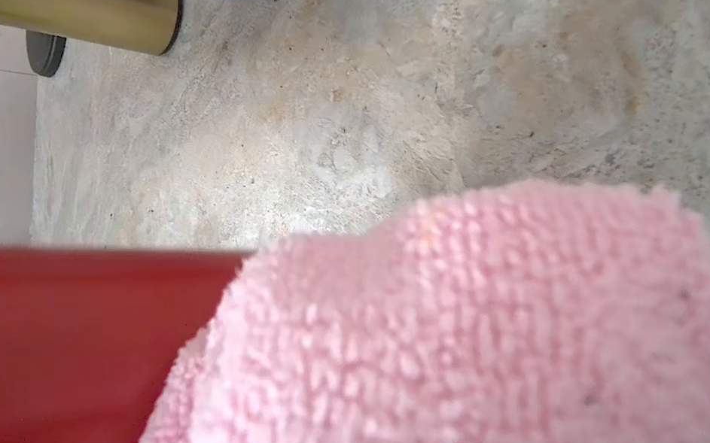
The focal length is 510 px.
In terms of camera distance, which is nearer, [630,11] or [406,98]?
[630,11]

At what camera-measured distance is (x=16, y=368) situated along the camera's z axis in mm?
103

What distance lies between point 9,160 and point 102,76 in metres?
0.325

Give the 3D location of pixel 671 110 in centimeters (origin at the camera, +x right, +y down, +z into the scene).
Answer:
(10.5, -3.5, 16.8)

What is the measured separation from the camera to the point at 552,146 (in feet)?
0.642

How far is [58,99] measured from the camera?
619 mm

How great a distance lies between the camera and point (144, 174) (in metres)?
0.448

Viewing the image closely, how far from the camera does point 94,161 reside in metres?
0.532

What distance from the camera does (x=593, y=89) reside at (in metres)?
0.184

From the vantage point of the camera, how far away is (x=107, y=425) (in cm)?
11.1

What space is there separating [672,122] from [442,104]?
9.2 centimetres

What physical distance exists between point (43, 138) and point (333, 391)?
74.6 cm

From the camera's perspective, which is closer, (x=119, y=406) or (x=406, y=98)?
(x=119, y=406)

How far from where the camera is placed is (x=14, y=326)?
102 mm

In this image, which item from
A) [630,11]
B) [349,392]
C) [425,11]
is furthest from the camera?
[425,11]

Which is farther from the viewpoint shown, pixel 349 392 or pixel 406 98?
pixel 406 98

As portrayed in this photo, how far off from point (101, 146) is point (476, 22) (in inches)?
17.37

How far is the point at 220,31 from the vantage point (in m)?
0.357

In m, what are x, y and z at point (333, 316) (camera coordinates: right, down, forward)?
(-0.003, 0.010, 0.059)

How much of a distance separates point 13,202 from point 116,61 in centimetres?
38.4

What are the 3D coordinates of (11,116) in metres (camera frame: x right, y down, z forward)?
(-0.506, -0.146, 0.724)

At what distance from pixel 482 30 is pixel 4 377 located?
19.7 cm

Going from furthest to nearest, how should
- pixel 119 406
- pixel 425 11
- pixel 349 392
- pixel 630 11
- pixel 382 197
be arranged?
pixel 382 197, pixel 425 11, pixel 630 11, pixel 119 406, pixel 349 392
